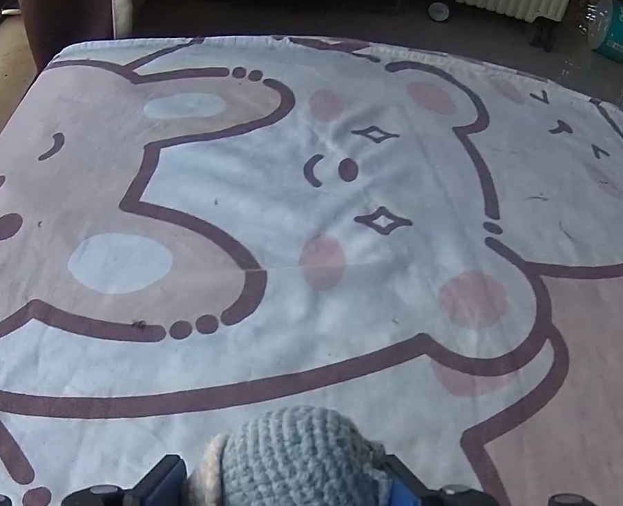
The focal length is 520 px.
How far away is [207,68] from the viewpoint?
1.442 feet

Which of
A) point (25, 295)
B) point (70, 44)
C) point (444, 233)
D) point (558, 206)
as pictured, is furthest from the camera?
point (70, 44)

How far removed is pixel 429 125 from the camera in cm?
42.7

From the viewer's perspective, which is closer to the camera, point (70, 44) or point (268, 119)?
point (268, 119)

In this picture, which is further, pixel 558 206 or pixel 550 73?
pixel 550 73

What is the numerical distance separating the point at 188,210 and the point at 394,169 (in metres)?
0.151

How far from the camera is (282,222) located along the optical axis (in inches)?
12.77

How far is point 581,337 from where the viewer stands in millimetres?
298

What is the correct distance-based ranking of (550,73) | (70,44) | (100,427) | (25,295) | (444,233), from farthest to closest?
1. (550,73)
2. (70,44)
3. (444,233)
4. (25,295)
5. (100,427)

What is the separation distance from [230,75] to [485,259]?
26.8cm

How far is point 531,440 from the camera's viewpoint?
0.246 meters

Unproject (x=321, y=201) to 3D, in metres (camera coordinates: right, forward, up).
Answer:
(0.007, 0.342, 0.035)

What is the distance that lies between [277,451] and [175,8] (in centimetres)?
101.0

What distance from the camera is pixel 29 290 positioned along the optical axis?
0.900ft

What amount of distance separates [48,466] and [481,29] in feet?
3.942

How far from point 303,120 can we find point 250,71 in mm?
84

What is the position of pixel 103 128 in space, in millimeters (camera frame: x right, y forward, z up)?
(-160, 377, 103)

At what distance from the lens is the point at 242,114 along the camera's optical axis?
0.402 m

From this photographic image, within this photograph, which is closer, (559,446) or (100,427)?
(100,427)

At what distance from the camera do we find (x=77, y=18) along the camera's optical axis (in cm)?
46.6

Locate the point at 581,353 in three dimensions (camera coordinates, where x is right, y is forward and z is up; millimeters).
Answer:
(171, 290, -56)

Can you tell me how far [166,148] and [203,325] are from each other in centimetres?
15.8

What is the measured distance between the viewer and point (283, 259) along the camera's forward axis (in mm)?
304
